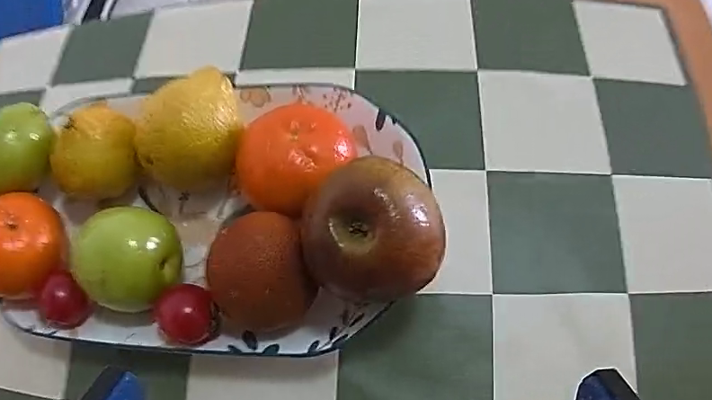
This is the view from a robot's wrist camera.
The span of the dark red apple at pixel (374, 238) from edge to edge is 6.0 centimetres.
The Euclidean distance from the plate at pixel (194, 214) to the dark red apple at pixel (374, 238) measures 13.4 centimetres.
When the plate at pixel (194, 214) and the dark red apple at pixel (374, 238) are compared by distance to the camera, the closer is the dark red apple.
